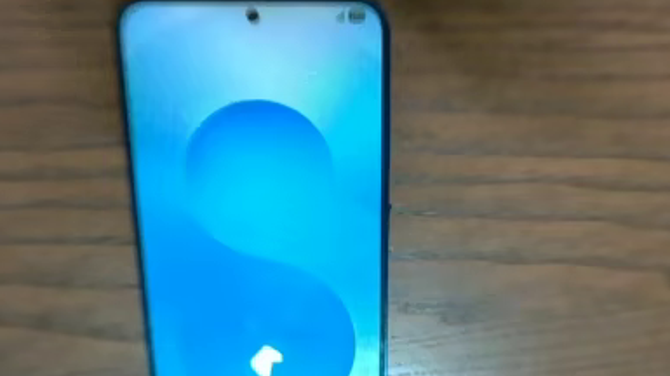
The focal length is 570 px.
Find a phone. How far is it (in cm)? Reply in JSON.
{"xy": [254, 73], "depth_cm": 15.6}
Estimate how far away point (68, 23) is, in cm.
15.7
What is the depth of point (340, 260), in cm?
17.2
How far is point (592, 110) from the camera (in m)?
0.176
